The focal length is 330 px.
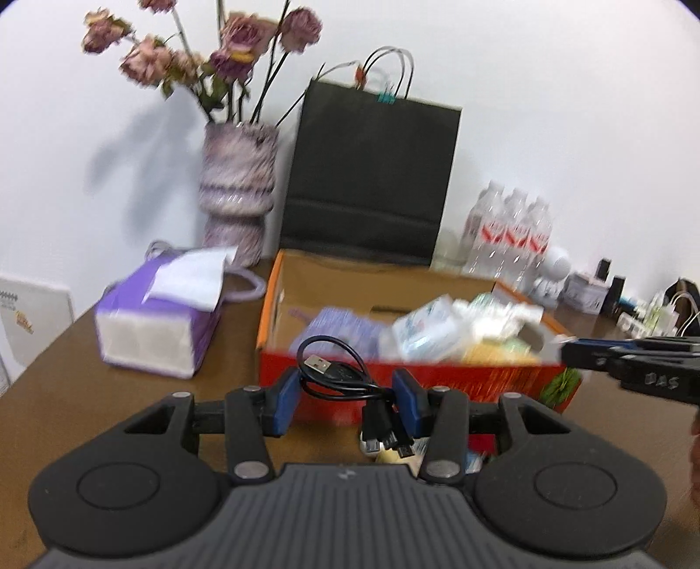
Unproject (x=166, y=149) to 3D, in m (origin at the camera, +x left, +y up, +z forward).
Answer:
(0.366, 0.292, 0.541)

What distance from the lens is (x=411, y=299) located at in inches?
18.37

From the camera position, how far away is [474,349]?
0.291m

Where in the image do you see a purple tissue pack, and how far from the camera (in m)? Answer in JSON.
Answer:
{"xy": [159, 316], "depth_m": 0.240}

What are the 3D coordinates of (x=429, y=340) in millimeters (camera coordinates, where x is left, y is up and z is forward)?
(-73, -41, 286)

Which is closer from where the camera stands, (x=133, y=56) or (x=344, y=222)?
(x=133, y=56)

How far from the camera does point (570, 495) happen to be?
0.138 ft

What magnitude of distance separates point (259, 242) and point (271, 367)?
386mm

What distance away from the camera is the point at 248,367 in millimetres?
305

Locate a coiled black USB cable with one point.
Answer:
(338, 377)

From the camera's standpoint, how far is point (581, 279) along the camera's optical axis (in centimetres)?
66.6

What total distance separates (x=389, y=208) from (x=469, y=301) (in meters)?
0.195

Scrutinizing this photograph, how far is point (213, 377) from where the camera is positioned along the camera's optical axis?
278mm

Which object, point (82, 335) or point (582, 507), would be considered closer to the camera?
point (582, 507)

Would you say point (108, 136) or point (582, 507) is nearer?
point (582, 507)

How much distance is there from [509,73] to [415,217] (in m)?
0.413

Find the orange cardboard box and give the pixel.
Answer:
[438,380]

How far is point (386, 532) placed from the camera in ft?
0.139

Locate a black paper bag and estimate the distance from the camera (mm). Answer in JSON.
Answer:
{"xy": [372, 175], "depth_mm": 494}

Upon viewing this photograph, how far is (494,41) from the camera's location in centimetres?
48.1

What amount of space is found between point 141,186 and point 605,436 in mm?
878
